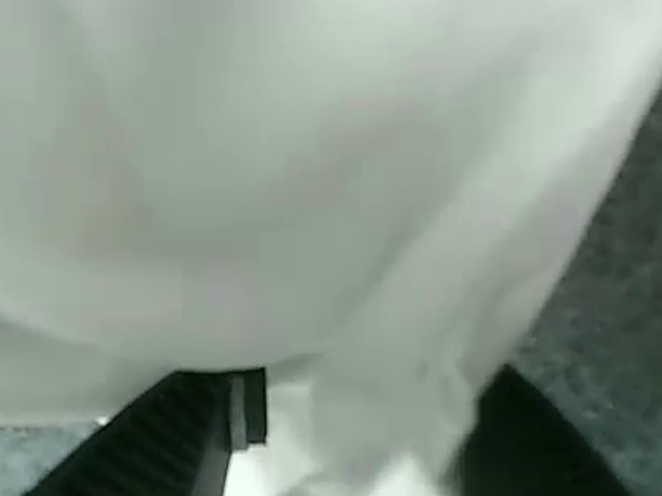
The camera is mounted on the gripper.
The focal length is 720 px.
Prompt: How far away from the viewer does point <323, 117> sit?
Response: roughly 5.3 in

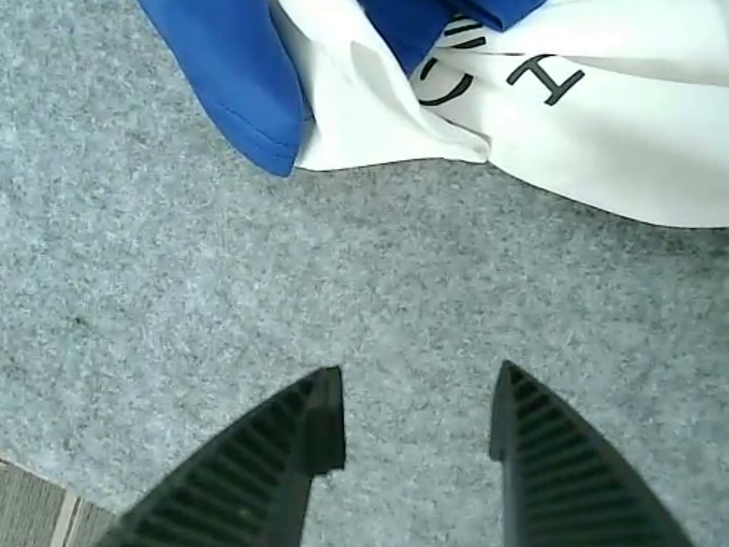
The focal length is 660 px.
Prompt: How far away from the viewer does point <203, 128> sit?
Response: roughly 10.1 in

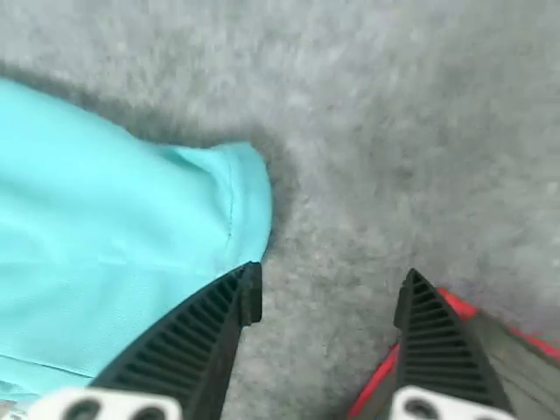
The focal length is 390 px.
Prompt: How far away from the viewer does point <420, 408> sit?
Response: roughly 2.9 in

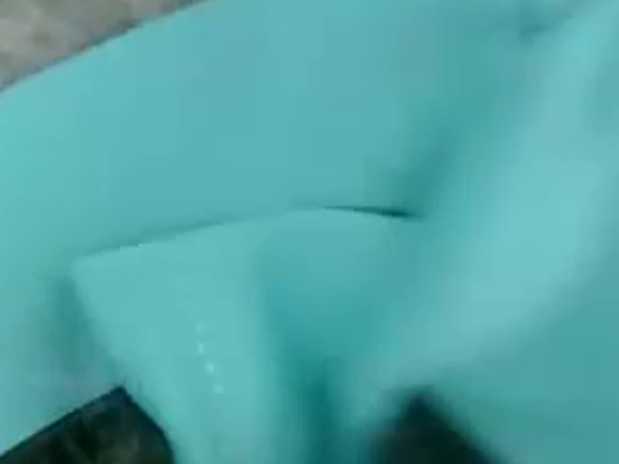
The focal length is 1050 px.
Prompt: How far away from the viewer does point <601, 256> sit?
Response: roughly 4.6 in

